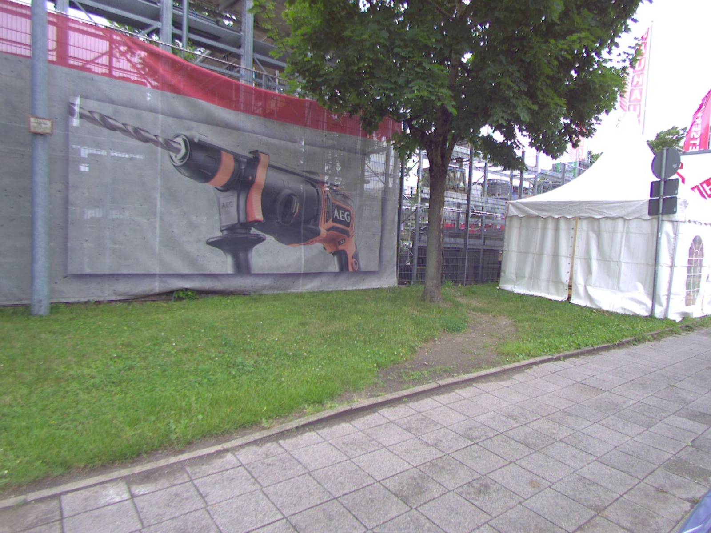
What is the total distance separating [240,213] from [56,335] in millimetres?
3845

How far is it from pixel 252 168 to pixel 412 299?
3.79 meters

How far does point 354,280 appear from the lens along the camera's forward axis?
9894 mm

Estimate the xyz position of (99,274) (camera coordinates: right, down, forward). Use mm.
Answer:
(-3970, 114, 7067)

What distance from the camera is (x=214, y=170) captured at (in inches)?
314

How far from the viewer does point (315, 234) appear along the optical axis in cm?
918

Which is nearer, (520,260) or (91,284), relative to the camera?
(91,284)

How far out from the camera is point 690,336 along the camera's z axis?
7.17 metres

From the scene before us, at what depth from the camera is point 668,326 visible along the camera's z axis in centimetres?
752

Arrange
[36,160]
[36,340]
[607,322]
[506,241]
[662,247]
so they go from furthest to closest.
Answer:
1. [506,241]
2. [662,247]
3. [607,322]
4. [36,160]
5. [36,340]

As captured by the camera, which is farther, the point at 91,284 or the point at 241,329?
the point at 91,284

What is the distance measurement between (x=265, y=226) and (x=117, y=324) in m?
3.56

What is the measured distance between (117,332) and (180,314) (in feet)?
3.68

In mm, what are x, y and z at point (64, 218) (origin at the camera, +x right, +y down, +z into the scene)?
(-4303, -685, 6757)

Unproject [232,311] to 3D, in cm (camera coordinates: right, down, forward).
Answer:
(-183, 64, 671)

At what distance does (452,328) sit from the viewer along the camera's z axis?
6.51 metres

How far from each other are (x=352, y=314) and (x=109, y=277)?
386 cm

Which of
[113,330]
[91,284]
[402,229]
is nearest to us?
[113,330]

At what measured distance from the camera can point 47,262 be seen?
242 inches

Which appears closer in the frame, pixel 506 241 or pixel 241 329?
pixel 241 329

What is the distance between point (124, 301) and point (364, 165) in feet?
17.6

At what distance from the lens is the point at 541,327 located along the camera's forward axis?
6.76m

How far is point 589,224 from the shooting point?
31.7 ft
